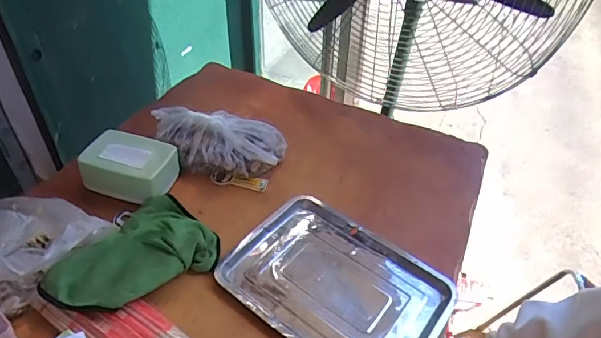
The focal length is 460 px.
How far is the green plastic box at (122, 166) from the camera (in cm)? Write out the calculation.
Edge pixels: (77, 156), (175, 182)
True size: about 19.1 cm
Apparent size = sqrt((175 - 77)^2 + (182 - 156)^2) = 101 px
Depth = focal length * true size / apparent size = 460 * 19.1 / 101 = 87.0 cm
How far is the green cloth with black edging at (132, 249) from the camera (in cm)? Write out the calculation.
Edge pixels: (41, 295), (206, 226)
True size: about 28.6 cm
Apparent size = sqrt((206 - 41)^2 + (295 - 226)^2) = 179 px
Depth = focal length * true size / apparent size = 460 * 28.6 / 179 = 73.5 cm
